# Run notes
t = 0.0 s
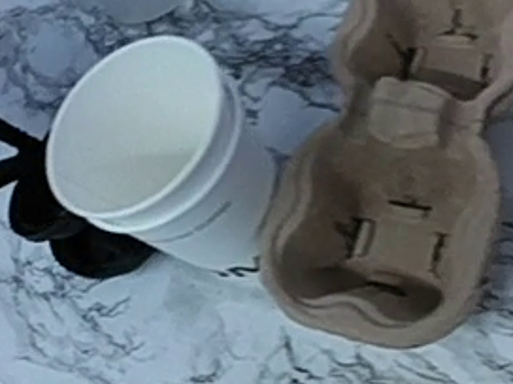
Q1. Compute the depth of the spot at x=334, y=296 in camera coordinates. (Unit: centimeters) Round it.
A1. about 28 cm

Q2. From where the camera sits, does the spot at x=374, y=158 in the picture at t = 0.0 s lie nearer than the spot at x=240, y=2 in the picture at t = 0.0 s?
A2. yes

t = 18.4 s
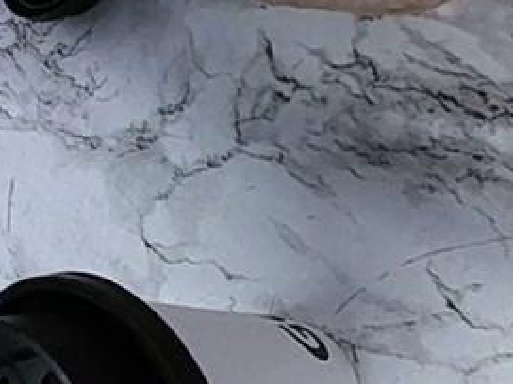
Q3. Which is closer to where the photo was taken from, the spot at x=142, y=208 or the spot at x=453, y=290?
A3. the spot at x=453, y=290

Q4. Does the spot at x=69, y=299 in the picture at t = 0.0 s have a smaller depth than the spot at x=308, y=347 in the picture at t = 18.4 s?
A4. no

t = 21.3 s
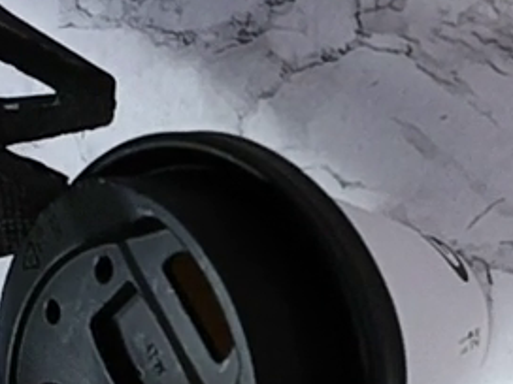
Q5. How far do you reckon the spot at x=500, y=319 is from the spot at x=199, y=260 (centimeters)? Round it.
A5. about 13 cm

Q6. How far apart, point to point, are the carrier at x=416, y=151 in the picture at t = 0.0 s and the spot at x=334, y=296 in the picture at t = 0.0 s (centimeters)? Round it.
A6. about 8 cm

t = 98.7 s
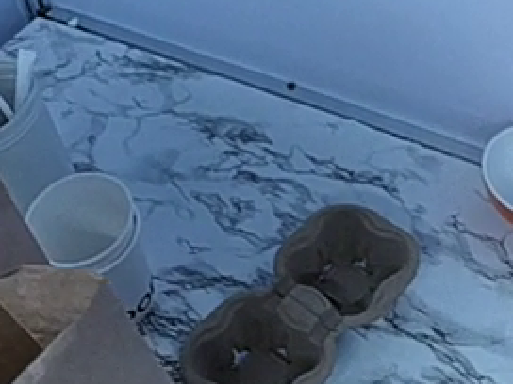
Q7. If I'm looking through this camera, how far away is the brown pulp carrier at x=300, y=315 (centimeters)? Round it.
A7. about 50 cm

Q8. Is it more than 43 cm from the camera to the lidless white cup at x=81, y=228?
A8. yes

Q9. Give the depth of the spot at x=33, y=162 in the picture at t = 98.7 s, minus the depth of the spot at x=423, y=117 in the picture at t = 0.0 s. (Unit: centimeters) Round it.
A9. 28 cm

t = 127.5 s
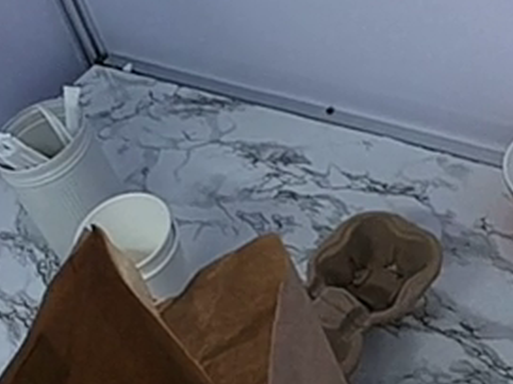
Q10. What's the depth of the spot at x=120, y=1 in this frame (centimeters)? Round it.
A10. about 90 cm

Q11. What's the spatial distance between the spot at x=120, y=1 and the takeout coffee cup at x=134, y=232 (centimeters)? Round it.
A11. about 47 cm

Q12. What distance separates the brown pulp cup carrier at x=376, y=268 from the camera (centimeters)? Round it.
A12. about 59 cm

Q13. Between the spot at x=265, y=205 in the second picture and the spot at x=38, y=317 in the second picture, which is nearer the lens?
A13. the spot at x=38, y=317 in the second picture

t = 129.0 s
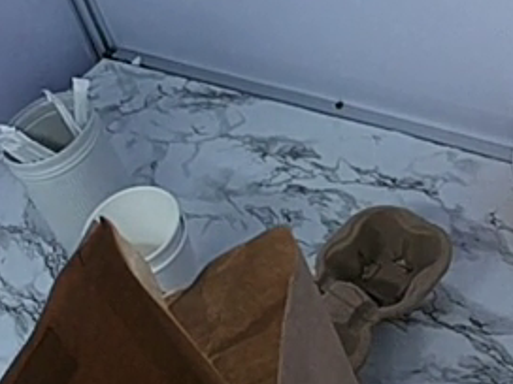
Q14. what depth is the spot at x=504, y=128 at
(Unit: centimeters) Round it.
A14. about 66 cm

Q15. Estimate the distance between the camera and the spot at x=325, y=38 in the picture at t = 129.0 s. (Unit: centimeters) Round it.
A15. about 73 cm

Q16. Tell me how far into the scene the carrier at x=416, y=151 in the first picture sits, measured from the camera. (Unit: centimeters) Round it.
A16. about 29 cm

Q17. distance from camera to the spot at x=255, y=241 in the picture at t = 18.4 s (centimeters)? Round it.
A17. about 25 cm

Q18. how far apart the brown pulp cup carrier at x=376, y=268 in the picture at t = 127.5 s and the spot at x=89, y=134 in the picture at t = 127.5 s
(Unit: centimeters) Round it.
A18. about 30 cm

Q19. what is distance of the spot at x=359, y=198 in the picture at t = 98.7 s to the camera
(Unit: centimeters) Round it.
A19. about 63 cm

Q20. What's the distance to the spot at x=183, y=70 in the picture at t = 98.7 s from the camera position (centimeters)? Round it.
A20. about 77 cm

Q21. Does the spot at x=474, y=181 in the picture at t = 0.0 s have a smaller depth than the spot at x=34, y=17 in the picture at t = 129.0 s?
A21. yes

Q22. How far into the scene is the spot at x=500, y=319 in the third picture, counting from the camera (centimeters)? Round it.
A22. about 18 cm

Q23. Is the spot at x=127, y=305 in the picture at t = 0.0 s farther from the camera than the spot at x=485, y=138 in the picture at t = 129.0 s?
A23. no

